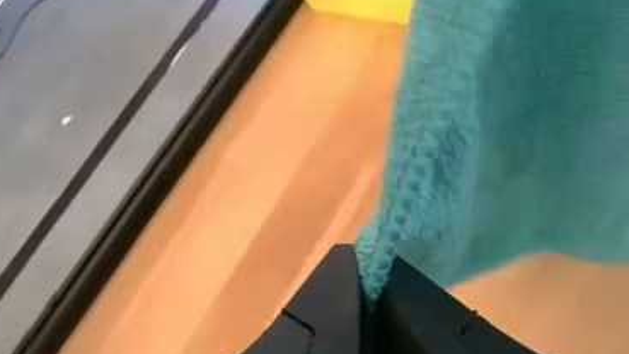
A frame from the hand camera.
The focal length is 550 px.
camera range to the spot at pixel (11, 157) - 2046 mm.
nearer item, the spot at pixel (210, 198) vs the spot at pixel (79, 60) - The spot at pixel (210, 198).
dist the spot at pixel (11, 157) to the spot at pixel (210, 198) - 1925 mm.
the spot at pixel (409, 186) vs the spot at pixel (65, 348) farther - The spot at pixel (65, 348).
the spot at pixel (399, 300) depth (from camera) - 81 mm.
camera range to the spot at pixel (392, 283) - 87 mm.
